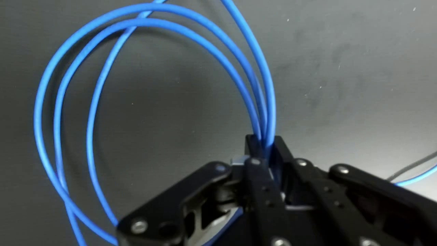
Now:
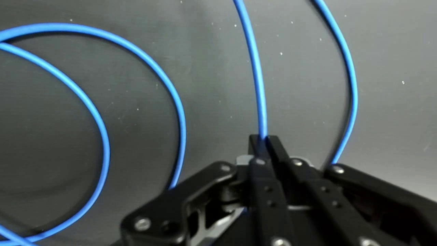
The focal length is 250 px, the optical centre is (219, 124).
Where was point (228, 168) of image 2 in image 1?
on the gripper
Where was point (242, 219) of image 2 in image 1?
on the gripper
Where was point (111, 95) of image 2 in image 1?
[304, 77]
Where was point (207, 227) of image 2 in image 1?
on the gripper
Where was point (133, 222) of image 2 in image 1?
on the gripper
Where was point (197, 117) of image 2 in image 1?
[364, 91]
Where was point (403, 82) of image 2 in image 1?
out of view
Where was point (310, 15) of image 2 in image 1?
out of view
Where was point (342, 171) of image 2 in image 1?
on the gripper
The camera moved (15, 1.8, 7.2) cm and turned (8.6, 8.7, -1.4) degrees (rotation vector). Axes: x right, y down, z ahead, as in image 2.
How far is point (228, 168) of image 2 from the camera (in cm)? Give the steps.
Match in image 1: it moves with the camera, so can't triangulate
Depth ≈ 11.9 cm
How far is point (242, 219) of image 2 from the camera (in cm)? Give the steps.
Match in image 1: it moves with the camera, so can't triangulate
Depth ≈ 9.1 cm
